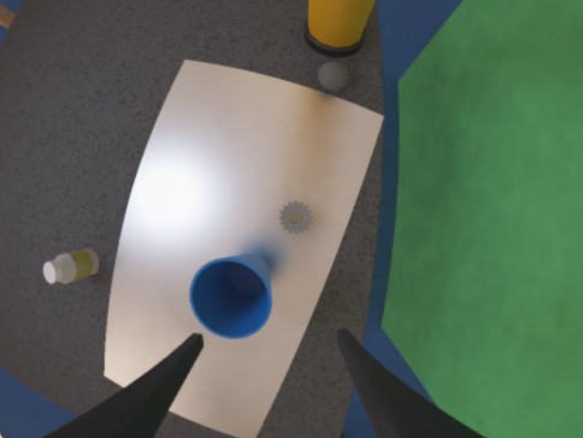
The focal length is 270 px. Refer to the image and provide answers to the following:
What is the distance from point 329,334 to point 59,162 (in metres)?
0.54

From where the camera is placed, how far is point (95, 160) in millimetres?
349

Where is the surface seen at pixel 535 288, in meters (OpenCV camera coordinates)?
(0.452, 0.114, 0.338)

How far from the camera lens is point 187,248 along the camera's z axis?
13.68 inches

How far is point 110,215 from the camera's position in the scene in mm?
350

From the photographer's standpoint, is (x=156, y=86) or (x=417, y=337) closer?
(x=156, y=86)

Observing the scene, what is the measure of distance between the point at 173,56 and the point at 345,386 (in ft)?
1.89

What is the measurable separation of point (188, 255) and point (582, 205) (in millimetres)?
617

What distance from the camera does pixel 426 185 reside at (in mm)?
873

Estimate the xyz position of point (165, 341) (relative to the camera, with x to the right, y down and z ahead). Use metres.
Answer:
(-0.196, 0.186, 0.351)

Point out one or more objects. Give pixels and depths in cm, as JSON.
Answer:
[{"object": "ball", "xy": [333, 75], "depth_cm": 30.4}, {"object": "cup", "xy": [233, 295], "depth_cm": 32.3}, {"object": "gear", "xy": [287, 217], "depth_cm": 32.8}, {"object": "bottle", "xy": [72, 266], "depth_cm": 28.8}]

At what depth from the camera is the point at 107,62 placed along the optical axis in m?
0.34

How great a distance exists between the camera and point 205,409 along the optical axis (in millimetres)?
353

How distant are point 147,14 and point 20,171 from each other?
40.2cm

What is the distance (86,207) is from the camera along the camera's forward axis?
1.150 feet

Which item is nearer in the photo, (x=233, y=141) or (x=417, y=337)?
(x=233, y=141)

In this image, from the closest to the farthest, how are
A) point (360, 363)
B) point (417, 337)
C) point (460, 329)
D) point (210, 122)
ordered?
point (360, 363)
point (210, 122)
point (460, 329)
point (417, 337)

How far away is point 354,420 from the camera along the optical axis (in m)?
1.19
